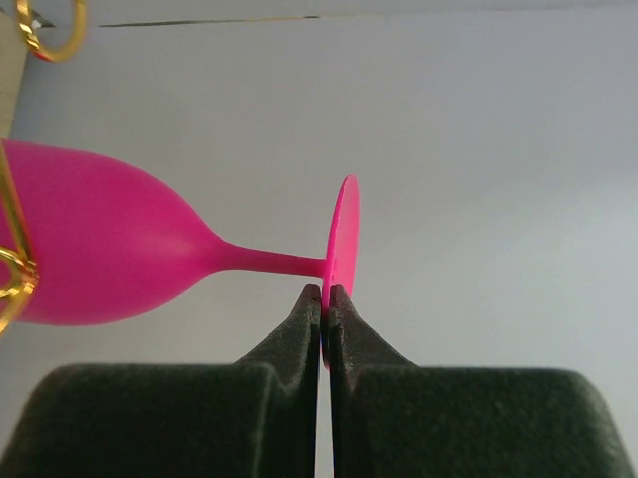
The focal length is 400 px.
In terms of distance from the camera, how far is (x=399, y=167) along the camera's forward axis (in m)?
0.414

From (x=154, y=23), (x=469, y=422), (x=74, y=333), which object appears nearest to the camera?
(x=469, y=422)

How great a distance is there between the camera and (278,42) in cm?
45.6

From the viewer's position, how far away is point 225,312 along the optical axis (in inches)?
16.17

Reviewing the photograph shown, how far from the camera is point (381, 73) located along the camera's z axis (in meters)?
0.433

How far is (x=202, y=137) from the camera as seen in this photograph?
0.448 meters

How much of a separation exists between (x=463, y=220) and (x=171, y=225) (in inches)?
12.46

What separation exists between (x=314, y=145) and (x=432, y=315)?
21.5cm

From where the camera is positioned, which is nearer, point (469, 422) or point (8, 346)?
point (469, 422)

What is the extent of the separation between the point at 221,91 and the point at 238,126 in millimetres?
49

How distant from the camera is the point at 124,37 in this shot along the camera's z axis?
484mm

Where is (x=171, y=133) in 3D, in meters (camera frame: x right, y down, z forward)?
(-0.168, -0.120, 0.454)

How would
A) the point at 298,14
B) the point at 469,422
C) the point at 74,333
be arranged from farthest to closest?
the point at 298,14 > the point at 74,333 > the point at 469,422

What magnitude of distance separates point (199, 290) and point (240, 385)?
0.404 metres

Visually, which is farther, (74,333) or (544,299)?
(74,333)

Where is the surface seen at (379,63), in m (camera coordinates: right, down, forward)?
(0.067, -0.193, 0.435)

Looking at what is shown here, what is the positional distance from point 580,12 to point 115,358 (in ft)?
1.982

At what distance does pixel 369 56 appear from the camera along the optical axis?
0.438 meters

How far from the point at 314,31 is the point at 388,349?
1.480 ft

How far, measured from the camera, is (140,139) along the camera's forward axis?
45.7 cm

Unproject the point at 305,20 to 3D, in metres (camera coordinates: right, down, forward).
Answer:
(-0.015, -0.252, 0.457)

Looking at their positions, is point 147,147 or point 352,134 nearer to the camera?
point 352,134

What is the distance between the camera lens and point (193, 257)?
155 millimetres
